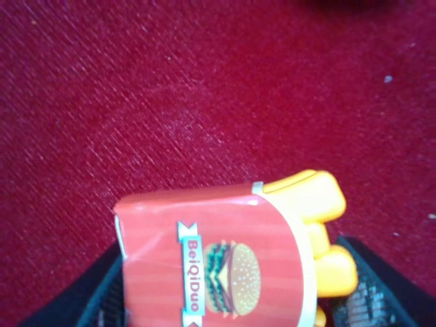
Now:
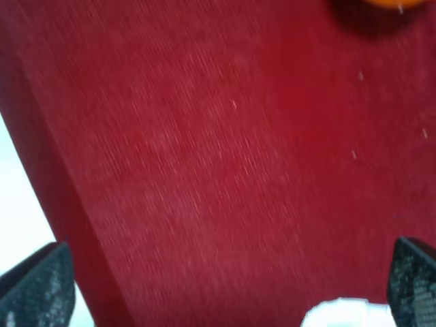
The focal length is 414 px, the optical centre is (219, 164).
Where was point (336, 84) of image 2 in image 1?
[346, 107]
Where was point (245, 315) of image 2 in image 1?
out of view
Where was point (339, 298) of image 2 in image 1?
out of view
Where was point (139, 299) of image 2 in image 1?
out of view
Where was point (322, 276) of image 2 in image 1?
out of view
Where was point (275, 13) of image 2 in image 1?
[203, 35]
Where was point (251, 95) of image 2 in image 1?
[211, 175]
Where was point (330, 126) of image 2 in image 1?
[365, 177]
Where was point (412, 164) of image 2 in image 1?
out of view
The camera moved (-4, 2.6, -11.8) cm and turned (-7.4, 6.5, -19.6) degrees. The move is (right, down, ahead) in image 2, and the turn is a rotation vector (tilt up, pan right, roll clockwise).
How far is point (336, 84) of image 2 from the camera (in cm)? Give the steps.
Same point in image 1: (346, 107)
Lens distortion: small
With the camera's turn undone = (346, 107) rotated by (7.4, -6.5, 19.6) degrees = (319, 93)
Disparity in x = 319 - 336 = -17 px
Pixels from centre = 319 - 219 = 100 px
Depth = (focal length * move right - pixels from centre * move ahead) / disparity = (414 * (-4) - 100 * (-11.8)) / (-17) = (-1656 - (-1180)) / (-17) = -476 / (-17) = 28.0 cm
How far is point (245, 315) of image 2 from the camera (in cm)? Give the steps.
Same point in image 1: out of view, so can't triangulate
Depth: about 29.7 cm
